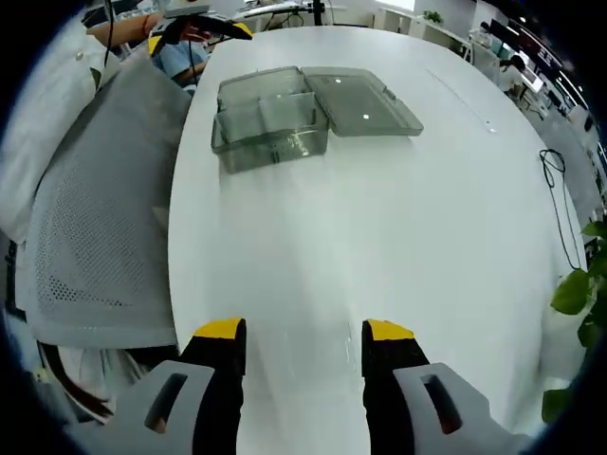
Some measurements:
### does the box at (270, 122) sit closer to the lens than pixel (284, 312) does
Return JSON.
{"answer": false}

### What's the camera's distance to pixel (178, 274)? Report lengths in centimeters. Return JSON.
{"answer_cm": 16.6}

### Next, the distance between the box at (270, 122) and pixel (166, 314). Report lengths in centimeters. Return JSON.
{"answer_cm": 23.5}

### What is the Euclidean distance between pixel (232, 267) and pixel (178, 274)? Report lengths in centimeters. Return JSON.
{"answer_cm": 6.1}

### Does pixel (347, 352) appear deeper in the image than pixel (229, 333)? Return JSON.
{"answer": true}

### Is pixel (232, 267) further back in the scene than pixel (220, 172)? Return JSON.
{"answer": false}

